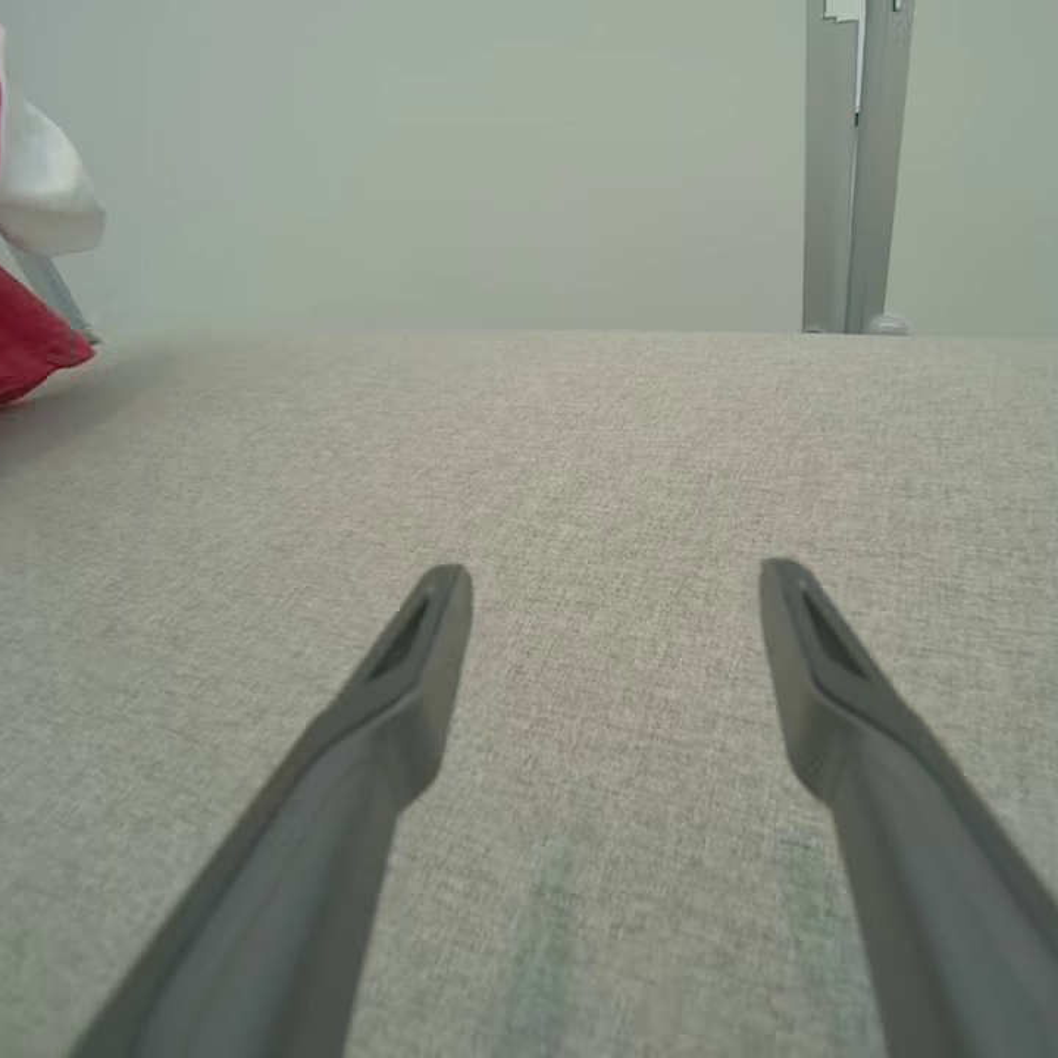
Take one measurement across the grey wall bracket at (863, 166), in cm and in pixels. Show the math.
Physical size ≈ 7.1 cm
Opposite edges: (806, 166), (899, 167)
Size in the image = √((899 - 806)² + (167 - 166)²) = 93 px
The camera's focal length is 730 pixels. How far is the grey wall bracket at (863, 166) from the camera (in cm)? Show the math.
Distance from the camera = focal length × physical size / size in the image = 730 × 7.1 / 93 = 55.7 cm
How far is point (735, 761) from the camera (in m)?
0.158
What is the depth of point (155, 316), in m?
0.953
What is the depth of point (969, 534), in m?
0.202
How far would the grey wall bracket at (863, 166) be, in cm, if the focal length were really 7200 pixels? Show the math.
Distance from the camera = focal length × physical size / size in the image = 7200 × 7.1 / 93 = 549.7 cm
